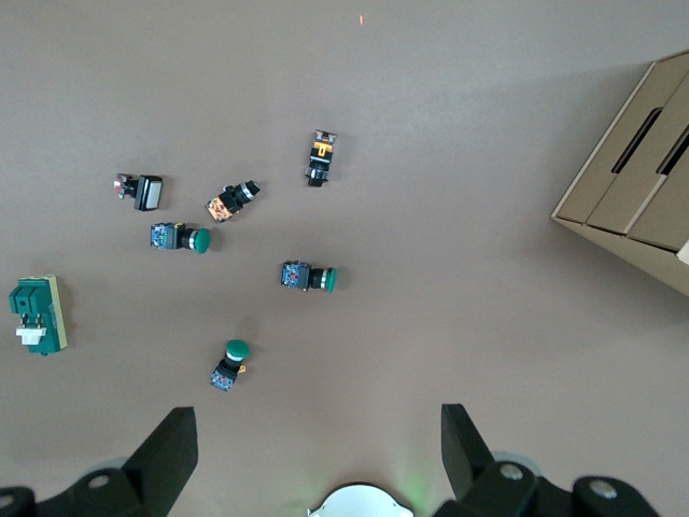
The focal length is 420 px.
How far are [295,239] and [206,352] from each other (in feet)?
0.795

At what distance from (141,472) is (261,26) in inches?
23.15

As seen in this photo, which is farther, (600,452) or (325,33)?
(600,452)

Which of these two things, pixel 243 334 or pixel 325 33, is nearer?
pixel 325 33

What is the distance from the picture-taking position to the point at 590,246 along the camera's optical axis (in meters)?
0.620

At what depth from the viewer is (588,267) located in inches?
24.71

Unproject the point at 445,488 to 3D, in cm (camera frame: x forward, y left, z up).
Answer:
(72.7, -17.2, -40.1)

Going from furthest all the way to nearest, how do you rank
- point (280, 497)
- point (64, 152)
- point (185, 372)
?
point (280, 497) → point (185, 372) → point (64, 152)

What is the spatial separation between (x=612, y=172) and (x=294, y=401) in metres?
0.573

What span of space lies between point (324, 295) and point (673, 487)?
68.8cm

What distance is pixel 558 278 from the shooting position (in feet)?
2.077

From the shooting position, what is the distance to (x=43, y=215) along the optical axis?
631mm

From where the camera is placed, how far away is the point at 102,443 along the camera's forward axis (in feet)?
2.377

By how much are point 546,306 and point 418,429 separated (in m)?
0.291

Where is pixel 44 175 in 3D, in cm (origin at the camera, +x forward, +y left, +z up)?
(61.6, 45.2, 12.7)

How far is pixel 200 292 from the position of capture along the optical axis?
65.3 cm

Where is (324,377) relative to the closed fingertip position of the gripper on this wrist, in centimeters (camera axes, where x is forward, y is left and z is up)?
(51.9, 2.6, -13.2)

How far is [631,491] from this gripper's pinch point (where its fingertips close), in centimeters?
10.3

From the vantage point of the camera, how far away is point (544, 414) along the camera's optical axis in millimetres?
689

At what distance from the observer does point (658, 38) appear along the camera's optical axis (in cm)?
55.1

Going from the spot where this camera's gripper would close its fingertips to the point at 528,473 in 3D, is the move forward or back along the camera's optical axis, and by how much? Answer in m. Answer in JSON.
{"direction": "back", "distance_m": 0.061}

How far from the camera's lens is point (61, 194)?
62.2cm

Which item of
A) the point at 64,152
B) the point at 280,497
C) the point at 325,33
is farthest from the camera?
the point at 280,497

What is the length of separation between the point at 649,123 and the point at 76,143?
2.528ft

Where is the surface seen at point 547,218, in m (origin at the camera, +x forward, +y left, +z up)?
(0.612, -0.296, 0.062)

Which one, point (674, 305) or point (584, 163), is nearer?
point (584, 163)

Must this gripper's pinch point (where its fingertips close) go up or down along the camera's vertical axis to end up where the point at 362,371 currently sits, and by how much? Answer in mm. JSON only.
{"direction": "down", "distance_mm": 121}
